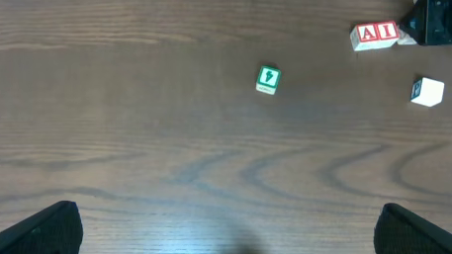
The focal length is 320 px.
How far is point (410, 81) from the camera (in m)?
0.490
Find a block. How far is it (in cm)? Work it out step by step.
Position in the image: (427, 89)
Endpoints: (423, 105), (431, 79)
Span in pixels = √((431 − 423)² + (105 − 79)²) = 27 px
True span ≈ 3.8 cm
Distance = focal length × true span / span in pixels = 320 × 3.8 / 27 = 45.0 cm
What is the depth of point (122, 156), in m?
0.484
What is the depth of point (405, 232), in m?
0.080
